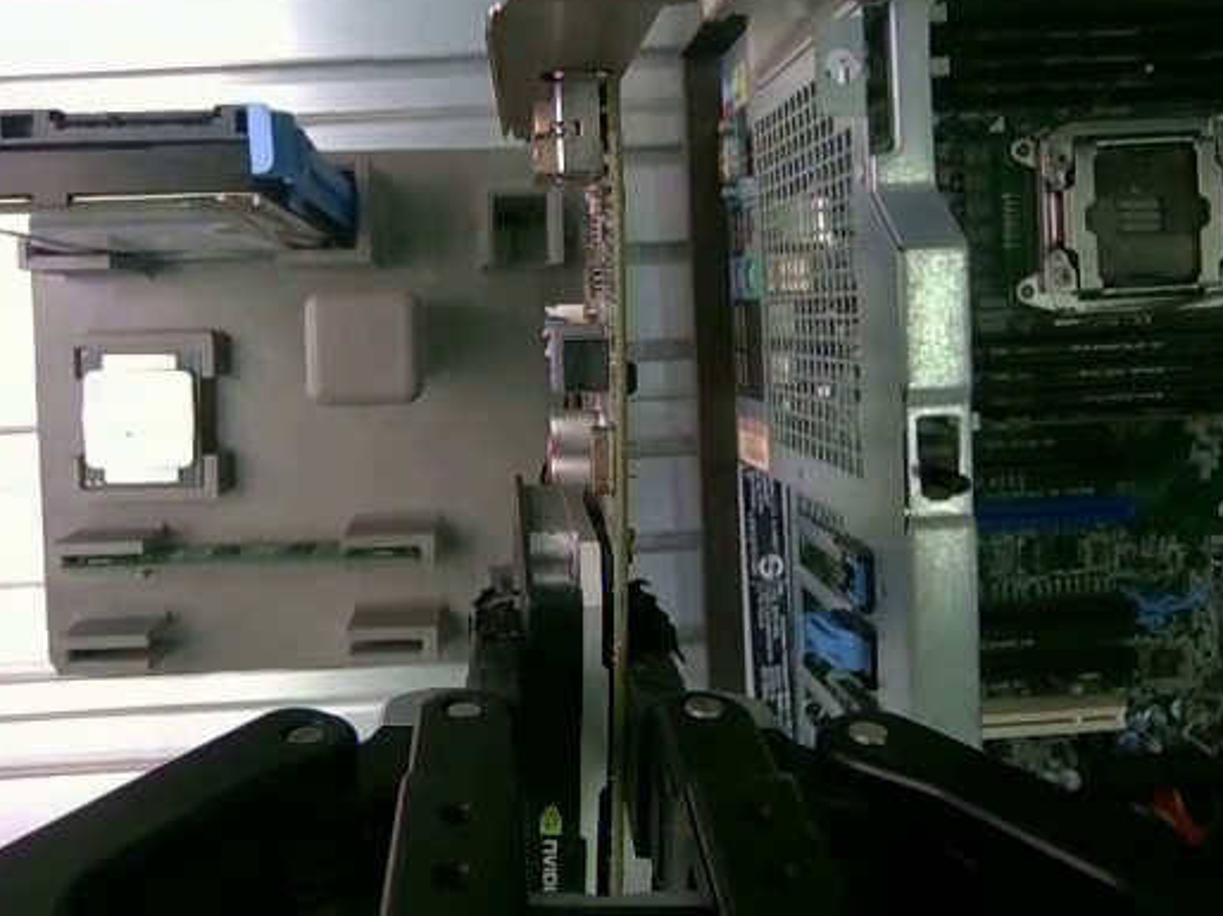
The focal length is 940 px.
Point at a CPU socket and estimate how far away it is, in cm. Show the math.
Location: (1140, 196)
Edges: (1135, 122), (1141, 310)
Size in the image = √((1141 - 1135)² + (310 - 122)²) = 188 px
Actual size ≈ 7.4 cm
Depth = focal length · actual size / size in the image = 940 · 7.4 / 188 = 37.0 cm
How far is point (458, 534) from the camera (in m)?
0.381
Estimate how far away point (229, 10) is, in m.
0.378
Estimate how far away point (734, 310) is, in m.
0.363
